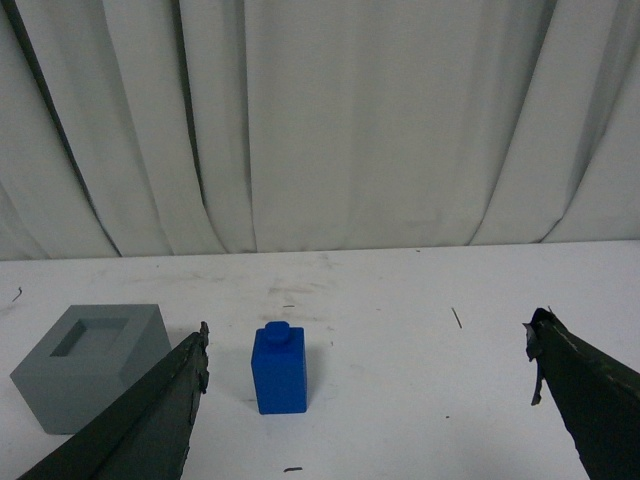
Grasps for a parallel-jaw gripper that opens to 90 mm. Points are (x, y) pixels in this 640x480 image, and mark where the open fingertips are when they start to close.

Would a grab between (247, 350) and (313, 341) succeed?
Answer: Yes

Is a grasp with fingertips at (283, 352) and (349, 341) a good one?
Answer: No

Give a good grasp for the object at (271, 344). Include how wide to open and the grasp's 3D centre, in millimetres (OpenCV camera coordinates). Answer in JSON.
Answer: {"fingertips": [[244, 359], [316, 356]], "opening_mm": 66, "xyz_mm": [-37, 104, 364]}

